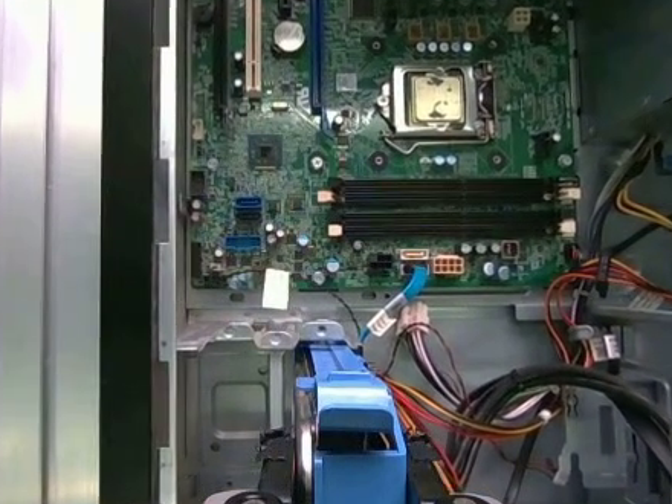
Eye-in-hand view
- What is the distance between the ribbed metal table at (8,321) and the spot at (506,17), measured point to point?
- 15.2 in
- At what distance from the camera does the ribbed metal table at (8,321) appear?
- 15.3 in
- Let me know the depth of the spot at (205,494).
- 15.2 in
- What's nearer the camera in this picture, the spot at (452,71) or the spot at (292,471)?
- the spot at (292,471)
- From the camera, how far is the spot at (64,487)?
- 15.1 in
- In this image, is the spot at (506,17) over 26 in away from the camera? (Y/N)
- N
- Along the viewing direction, how far away is the spot at (643,3)?
- 13.0 in
- What's the length of the vector from the spot at (205,494) to the spot at (643,3)?
- 15.2 in
